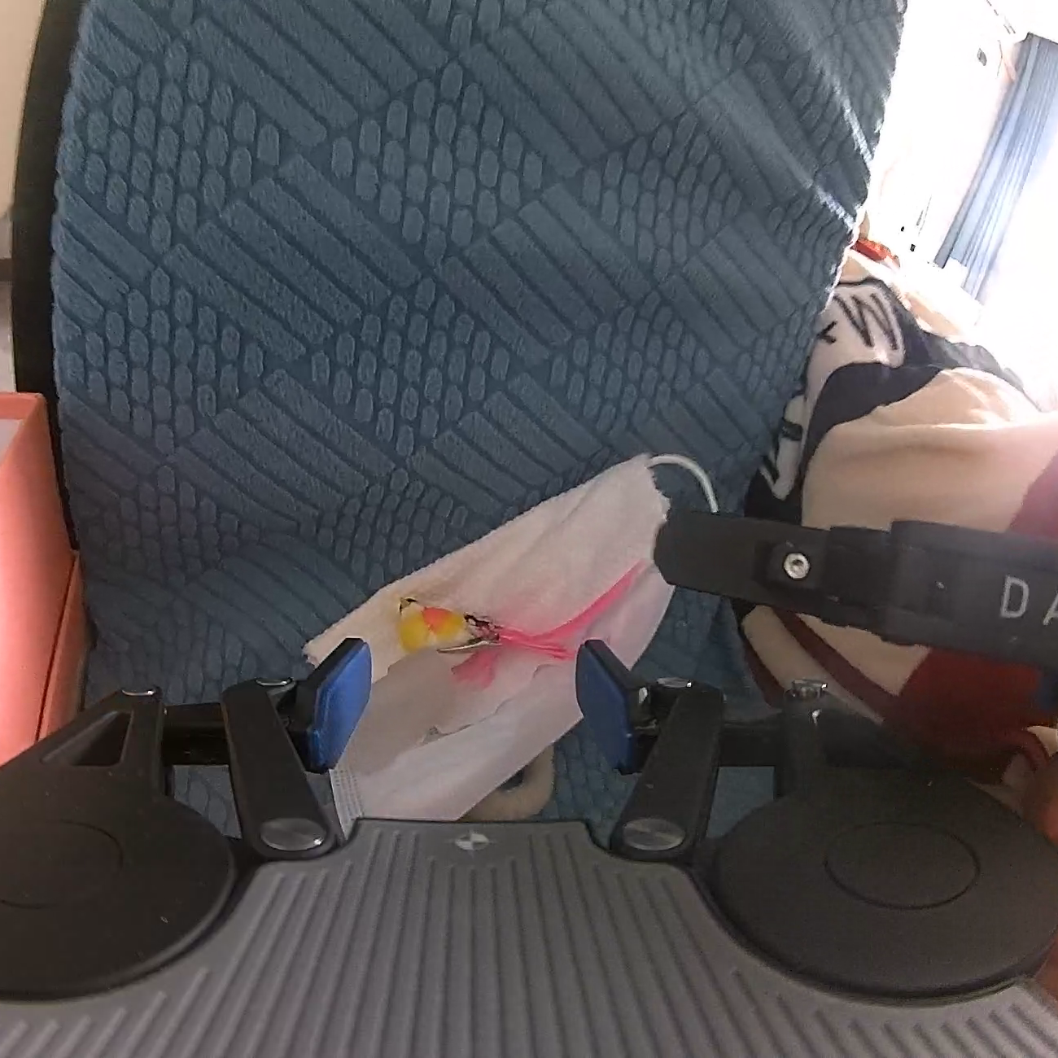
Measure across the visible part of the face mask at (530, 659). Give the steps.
Actual span ≈ 9.6 cm
Opposite edges: (453, 553), (576, 722)
Apparent span = √((576 - 453)² + (722 - 553)²) = 209 px
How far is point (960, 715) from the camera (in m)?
0.208
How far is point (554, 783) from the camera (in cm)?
25.7
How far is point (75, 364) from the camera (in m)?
0.186
